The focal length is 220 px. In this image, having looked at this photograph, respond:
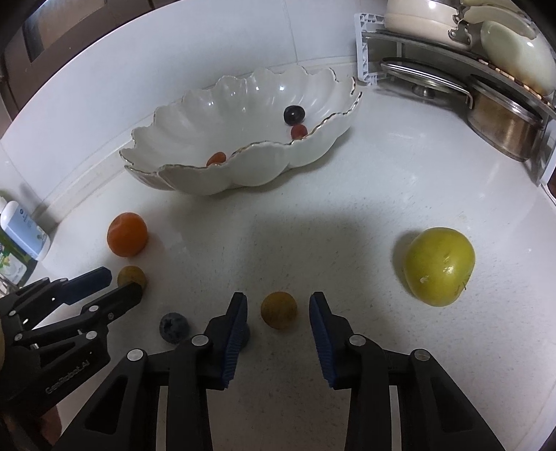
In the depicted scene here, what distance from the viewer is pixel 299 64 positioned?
354 millimetres

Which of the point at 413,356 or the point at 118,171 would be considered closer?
the point at 413,356

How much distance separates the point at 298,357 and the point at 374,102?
0.386m

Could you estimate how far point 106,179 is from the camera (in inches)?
12.45

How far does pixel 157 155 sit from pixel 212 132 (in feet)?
0.310

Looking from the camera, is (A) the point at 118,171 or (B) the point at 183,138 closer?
(B) the point at 183,138

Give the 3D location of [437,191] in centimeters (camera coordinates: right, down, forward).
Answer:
(15.6, -3.6, 17.6)

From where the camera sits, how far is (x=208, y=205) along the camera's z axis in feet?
0.698

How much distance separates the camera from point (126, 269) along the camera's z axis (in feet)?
0.508

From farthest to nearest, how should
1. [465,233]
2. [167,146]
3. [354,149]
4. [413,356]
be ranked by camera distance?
[167,146] > [354,149] > [465,233] > [413,356]

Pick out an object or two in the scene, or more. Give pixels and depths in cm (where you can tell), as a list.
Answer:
- white scalloped bowl [188, 178]: 15.5 cm
- pump bottle [21, 229]
- yellow-green fruit [439, 267]: 9.3 cm
- rack [369, 44]

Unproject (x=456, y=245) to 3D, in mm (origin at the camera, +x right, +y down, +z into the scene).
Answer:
(97, 9, 93)

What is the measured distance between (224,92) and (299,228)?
0.280m

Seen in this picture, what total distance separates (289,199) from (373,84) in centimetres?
38.3

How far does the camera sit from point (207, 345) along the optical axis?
70 mm

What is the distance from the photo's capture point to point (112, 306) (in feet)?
0.354

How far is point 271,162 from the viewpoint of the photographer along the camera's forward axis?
0.155 metres

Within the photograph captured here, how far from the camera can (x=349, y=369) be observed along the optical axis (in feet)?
0.205
